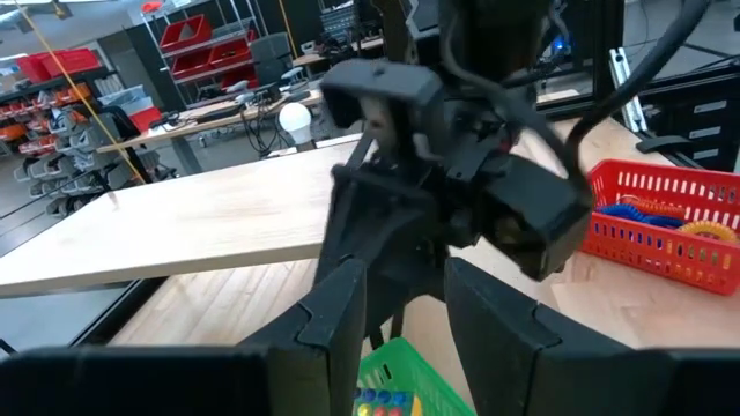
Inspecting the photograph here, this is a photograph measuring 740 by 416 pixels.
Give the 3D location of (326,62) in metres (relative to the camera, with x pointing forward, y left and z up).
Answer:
(3.443, 0.429, 1.370)

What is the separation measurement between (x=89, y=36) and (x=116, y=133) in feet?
8.196

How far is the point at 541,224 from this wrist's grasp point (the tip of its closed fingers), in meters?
0.092

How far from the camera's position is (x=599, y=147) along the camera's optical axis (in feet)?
1.844

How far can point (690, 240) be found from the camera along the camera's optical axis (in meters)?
0.287

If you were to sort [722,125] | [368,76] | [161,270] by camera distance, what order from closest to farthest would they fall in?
1. [368,76]
2. [161,270]
3. [722,125]

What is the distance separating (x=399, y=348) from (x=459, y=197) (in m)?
0.131

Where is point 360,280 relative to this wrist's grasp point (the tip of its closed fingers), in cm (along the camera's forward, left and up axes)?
(-1.9, 1.3, 0.2)

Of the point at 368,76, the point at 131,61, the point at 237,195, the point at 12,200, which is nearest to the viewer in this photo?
the point at 368,76

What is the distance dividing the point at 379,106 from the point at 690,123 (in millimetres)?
750

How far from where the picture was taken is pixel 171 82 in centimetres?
419.7

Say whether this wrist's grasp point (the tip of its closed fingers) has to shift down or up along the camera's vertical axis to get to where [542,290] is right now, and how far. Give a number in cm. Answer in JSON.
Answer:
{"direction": "down", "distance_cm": 5.5}

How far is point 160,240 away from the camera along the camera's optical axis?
310 millimetres

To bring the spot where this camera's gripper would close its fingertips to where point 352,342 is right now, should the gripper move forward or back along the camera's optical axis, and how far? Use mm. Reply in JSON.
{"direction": "back", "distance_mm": 27}

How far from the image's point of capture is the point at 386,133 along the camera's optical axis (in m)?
0.163

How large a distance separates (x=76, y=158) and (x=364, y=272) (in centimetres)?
309.2

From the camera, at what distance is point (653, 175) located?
0.379 meters

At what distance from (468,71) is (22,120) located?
132.87 inches

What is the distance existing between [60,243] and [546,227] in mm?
443

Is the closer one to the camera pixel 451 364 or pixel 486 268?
pixel 451 364

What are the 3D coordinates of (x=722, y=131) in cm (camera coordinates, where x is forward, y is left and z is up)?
(64.3, -60.6, 13.9)

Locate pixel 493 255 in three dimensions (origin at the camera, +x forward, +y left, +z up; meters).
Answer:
(0.407, -0.131, -0.049)

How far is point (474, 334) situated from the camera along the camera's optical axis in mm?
83

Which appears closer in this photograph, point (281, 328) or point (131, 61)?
point (281, 328)

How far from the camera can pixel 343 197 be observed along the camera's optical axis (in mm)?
195

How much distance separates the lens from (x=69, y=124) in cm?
235.1

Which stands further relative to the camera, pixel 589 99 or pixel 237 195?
pixel 589 99
